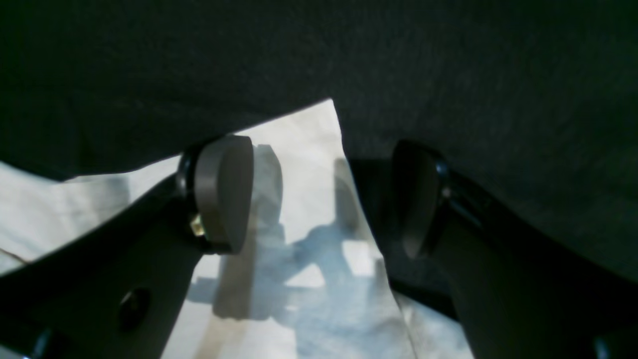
### Farther one, the spot at pixel <336, 156> or the spot at pixel <106, 97>?
spot at pixel <106, 97>

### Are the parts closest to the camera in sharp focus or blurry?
The parts closest to the camera look blurry.

### Distance of the point at <299, 149> from the lens in centimetres? Just the number.
13.8

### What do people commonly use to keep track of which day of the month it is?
A calendar

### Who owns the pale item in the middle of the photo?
The photo doesn't show who owns it, so I can't tell.

### How far is the spot at pixel <223, 311> from where the picture was taken in centimetres? Just the number.
16.5

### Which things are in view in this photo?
A crumpled white cloth, a black surface beneath it and two dark gripper fingers are in view.

